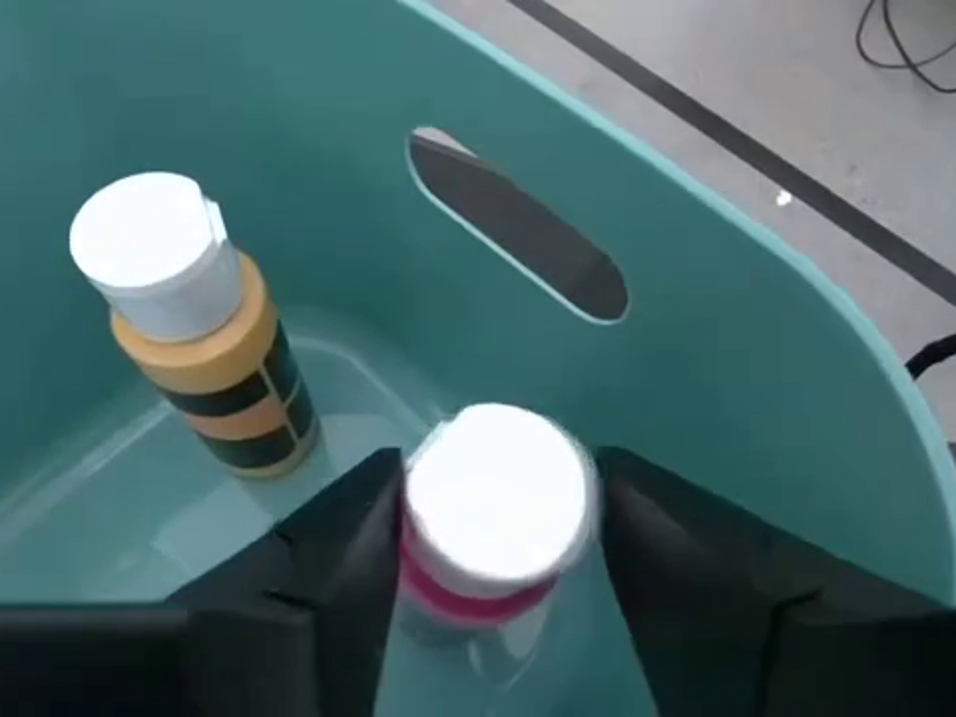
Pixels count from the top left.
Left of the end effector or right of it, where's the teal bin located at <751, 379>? Right
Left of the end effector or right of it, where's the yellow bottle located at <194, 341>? Left
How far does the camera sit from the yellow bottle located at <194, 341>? 13.1 centimeters
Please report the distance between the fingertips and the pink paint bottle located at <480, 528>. 1.8 centimeters
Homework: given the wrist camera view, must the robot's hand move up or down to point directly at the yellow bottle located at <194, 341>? Up
